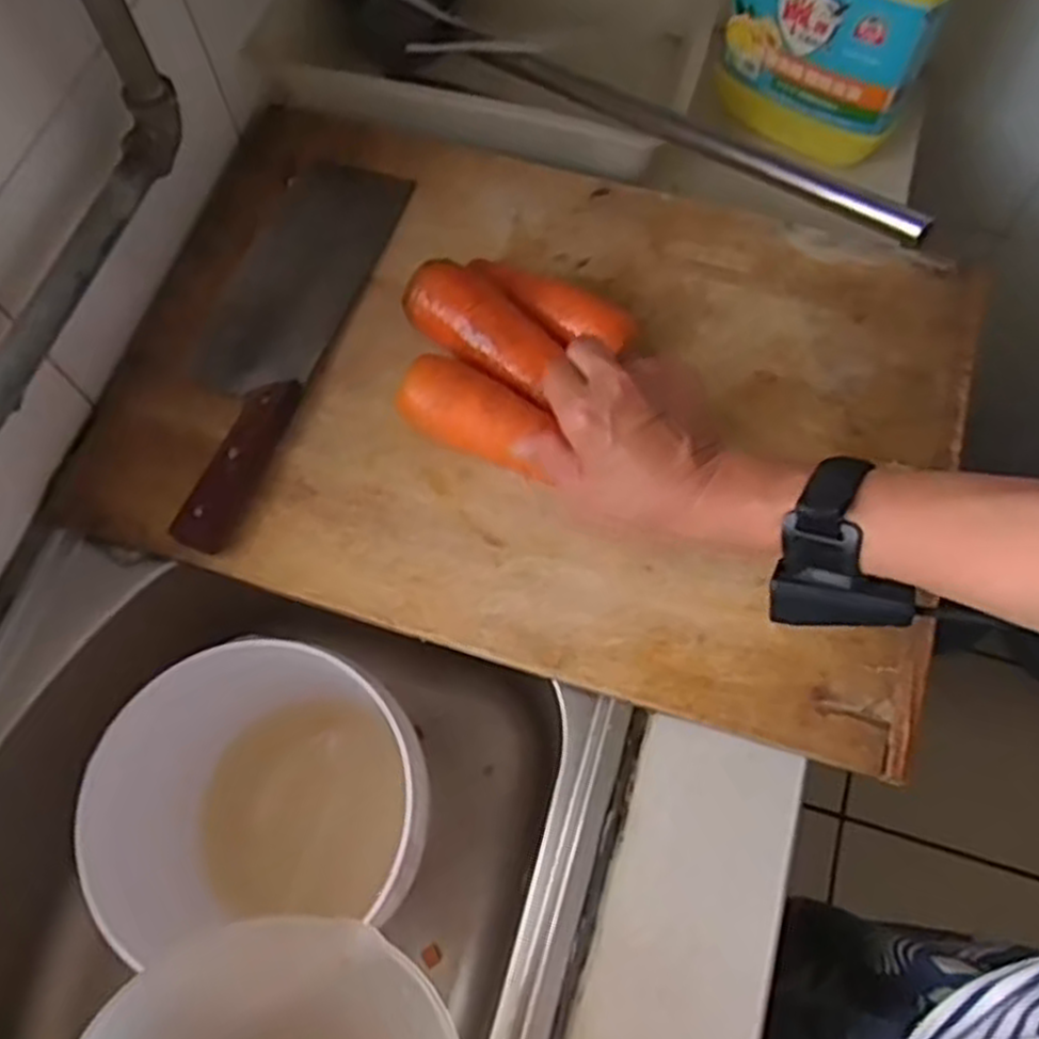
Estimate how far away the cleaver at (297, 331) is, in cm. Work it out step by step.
Edges: (361, 169), (169, 533)
Actual size ≈ 28.6 cm
Size in the image = √((361 - 169)² + (533 - 169)²) = 412 px
Focal length ≈ 850 px
Depth = focal length · actual size / size in the image = 850 · 28.6 / 412 = 59.0 cm
